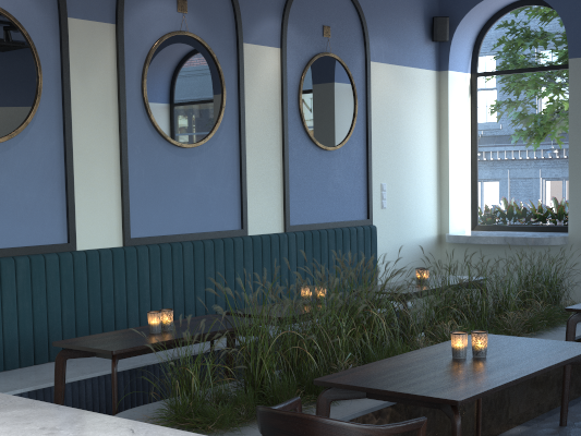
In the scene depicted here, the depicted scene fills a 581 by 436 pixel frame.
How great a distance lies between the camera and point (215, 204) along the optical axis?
7.49 metres

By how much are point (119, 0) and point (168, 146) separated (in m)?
1.08

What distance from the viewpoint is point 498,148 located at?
33.7 feet

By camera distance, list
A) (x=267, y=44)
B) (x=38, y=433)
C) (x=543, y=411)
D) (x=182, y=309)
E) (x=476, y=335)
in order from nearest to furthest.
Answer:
(x=38, y=433), (x=476, y=335), (x=543, y=411), (x=182, y=309), (x=267, y=44)

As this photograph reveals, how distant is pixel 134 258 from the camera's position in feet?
22.1

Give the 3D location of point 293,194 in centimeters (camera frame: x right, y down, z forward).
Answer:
(3, -20, 824)

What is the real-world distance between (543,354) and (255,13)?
4307mm

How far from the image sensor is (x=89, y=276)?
6.43 m

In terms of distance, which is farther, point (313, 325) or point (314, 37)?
point (314, 37)

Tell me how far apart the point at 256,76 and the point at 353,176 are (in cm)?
156

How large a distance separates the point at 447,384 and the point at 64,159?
11.2 feet

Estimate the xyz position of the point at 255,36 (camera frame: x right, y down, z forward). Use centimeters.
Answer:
(-28, -146, 784)

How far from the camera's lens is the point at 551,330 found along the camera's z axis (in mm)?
6912

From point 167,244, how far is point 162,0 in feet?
5.78

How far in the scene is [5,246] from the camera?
19.7ft

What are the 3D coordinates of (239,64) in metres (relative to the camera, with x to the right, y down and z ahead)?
(-0.40, -1.20, 7.66)

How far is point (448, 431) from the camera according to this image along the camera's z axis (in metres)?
5.38

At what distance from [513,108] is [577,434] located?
494 centimetres

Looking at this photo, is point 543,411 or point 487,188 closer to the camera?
point 543,411

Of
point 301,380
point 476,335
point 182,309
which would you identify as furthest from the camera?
point 182,309

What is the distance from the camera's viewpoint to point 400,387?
12.6 ft

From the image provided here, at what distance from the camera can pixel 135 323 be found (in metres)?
6.75

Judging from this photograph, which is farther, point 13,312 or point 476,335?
point 13,312
